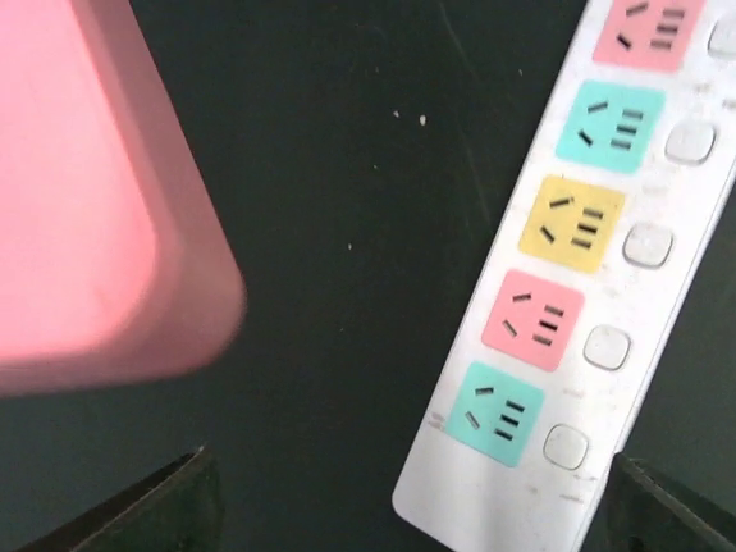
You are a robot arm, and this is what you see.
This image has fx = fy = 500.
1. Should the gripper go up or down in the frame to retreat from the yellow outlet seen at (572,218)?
down
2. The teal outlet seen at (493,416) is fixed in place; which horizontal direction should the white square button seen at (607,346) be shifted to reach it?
left
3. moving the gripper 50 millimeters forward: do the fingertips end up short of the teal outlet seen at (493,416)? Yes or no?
yes
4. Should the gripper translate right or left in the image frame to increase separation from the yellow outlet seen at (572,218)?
left
